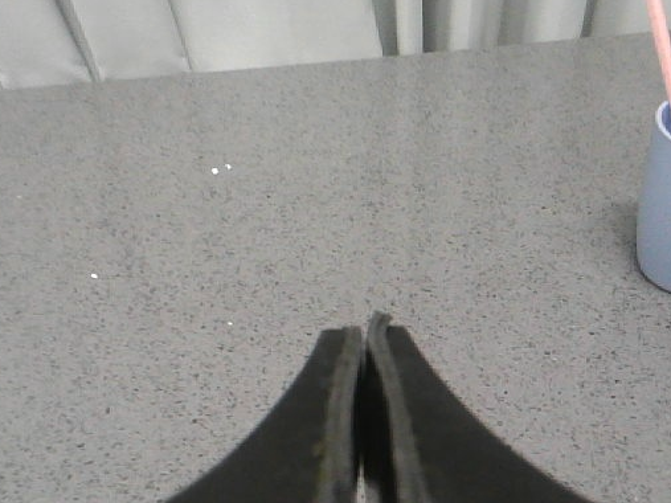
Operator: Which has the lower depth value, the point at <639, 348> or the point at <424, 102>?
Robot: point at <639, 348>
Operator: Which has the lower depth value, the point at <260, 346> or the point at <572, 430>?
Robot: point at <572, 430>
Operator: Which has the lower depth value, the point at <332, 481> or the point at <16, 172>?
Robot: point at <332, 481>
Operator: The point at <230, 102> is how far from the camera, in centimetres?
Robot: 60.9
